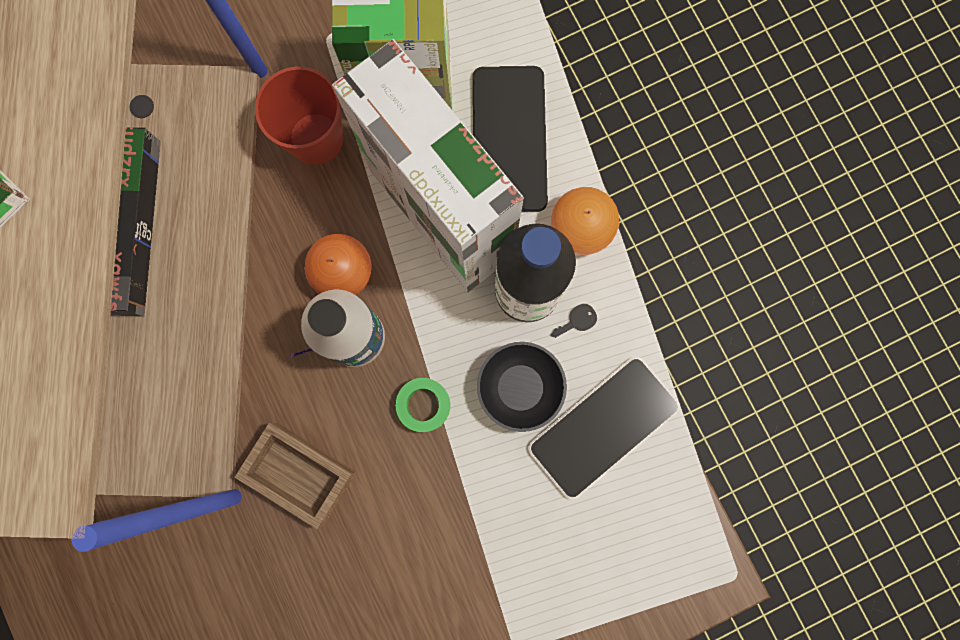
[request] check: width of the phone @ 603,427 < 200 mm?
1) No 2) Yes
[reply] 2
[request] How long is the phone @ 603,427?
1) 103 mm 2) 145 mm
[reply] 2
[request] For a two-finger grasp, how wide is the cup @ 301,114?
1) 131 mm 2) 196 mm 3) 87 mm 4) 58 mm
[reply] 3
[request] depth from camera for the cup @ 301,114
1) 855 mm 2) 1843 mm
[reply] 1
